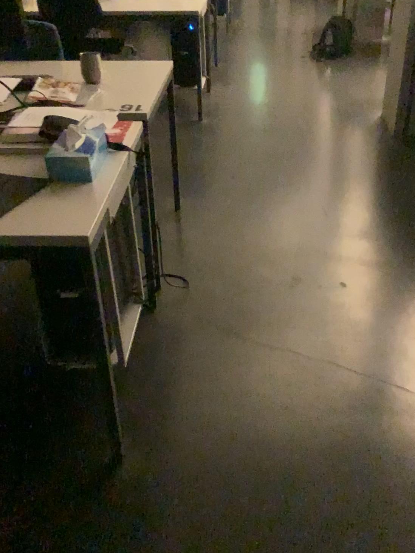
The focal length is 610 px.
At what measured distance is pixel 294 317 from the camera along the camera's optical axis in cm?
229

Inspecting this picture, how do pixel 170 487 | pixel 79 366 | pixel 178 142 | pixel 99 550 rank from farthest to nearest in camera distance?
pixel 178 142 → pixel 79 366 → pixel 170 487 → pixel 99 550

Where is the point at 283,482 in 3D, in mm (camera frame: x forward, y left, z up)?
(1644, -207, -558)

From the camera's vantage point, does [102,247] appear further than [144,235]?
No

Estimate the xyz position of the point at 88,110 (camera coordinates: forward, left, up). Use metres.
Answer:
(2.08, 0.41, 0.57)

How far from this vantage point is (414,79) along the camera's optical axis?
12.5 feet

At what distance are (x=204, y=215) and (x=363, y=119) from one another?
1.80 meters

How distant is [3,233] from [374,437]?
1173 millimetres

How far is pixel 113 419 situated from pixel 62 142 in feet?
2.56

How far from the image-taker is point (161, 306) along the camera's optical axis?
238 centimetres

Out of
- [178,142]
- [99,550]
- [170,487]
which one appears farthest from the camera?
[178,142]

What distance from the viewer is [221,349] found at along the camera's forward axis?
7.03ft

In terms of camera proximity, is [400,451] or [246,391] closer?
[400,451]

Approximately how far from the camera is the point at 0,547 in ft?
4.97

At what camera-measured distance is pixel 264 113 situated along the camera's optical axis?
436 cm

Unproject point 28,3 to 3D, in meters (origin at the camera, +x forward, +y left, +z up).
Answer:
(3.66, 1.08, 1.65)

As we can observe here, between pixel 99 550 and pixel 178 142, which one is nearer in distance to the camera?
pixel 99 550

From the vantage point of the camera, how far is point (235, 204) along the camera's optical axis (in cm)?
315

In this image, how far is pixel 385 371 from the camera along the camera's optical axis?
6.58 ft

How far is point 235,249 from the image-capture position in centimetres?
276

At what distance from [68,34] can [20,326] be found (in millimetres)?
2395

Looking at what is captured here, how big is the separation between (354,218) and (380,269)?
1.59ft

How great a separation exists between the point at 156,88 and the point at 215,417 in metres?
1.31
